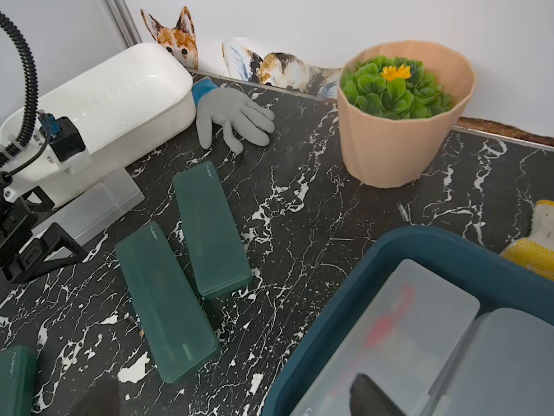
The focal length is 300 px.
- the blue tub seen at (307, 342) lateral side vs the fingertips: right
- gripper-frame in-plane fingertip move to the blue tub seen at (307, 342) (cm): right by 6.1; down by 11.9
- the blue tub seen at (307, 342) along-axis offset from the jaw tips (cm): 12.8
